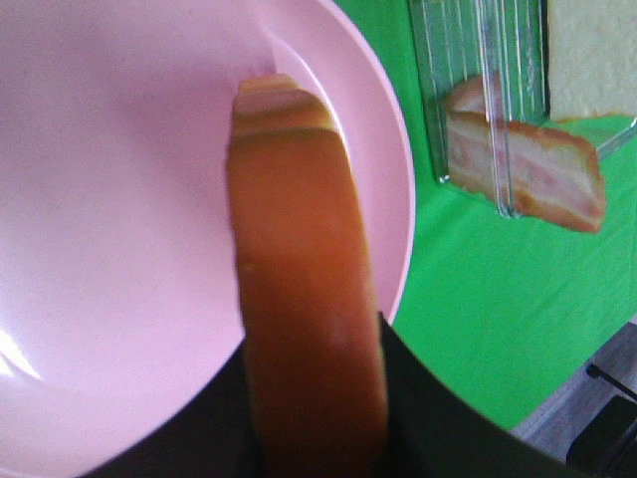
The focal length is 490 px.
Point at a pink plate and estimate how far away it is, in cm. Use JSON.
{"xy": [120, 323], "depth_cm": 18.3}
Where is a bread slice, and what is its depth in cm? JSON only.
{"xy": [315, 365], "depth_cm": 6.7}
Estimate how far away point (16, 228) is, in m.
0.15
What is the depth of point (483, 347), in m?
0.33
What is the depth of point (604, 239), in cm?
39.4
